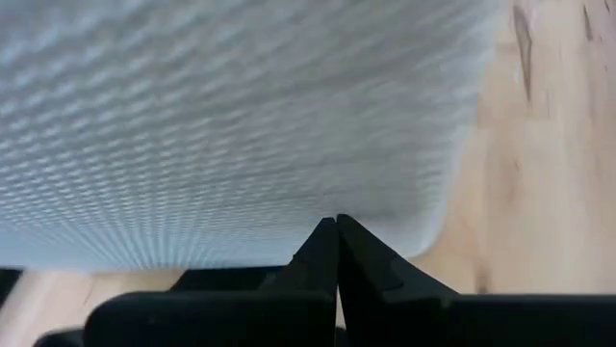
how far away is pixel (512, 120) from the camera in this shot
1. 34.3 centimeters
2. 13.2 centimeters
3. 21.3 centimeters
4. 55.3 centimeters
3
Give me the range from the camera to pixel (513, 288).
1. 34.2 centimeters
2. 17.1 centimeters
2
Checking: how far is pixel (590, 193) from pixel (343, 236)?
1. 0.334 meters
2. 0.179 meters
2
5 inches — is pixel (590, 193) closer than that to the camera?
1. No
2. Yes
1
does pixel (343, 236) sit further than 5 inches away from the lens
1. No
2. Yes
1
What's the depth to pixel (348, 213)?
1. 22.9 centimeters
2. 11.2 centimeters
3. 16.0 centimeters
2
